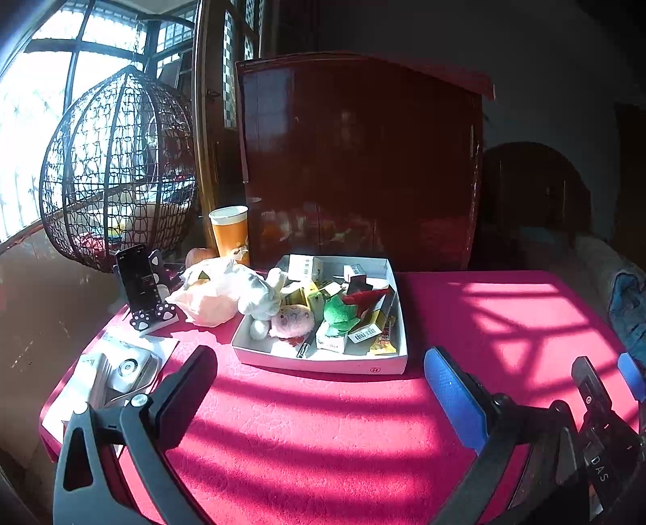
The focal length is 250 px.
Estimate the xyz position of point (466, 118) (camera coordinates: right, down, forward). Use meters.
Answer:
(0.326, -0.344, 0.403)

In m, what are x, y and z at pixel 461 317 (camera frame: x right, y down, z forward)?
(0.272, 0.086, 0.419)

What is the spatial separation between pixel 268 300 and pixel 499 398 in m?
0.340

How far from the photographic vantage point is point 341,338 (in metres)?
0.359

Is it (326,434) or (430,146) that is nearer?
(326,434)

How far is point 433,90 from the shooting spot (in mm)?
385

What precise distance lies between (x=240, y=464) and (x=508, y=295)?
2.018 feet

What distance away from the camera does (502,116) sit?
1.324m

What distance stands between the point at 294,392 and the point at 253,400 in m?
0.058

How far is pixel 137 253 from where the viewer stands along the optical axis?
16.26 inches

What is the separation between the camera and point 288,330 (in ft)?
1.266

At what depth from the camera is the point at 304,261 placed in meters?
0.484

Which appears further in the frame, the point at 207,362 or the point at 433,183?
the point at 433,183

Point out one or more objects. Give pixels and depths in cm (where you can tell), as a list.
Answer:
- pink plush (291, 320): 38.8 cm
- orange paper cup (229, 234): 49.6 cm
- wicker hanging chair (117, 169)
- dark wooden cabinet (359, 162): 48.8 cm
- red tablecloth (306, 436): 25.0 cm
- green plush (338, 310): 35.2 cm

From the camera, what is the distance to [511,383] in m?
0.266

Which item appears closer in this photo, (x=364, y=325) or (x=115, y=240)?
(x=364, y=325)

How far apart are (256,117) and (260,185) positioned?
0.161 metres

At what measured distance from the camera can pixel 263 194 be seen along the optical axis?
539 millimetres
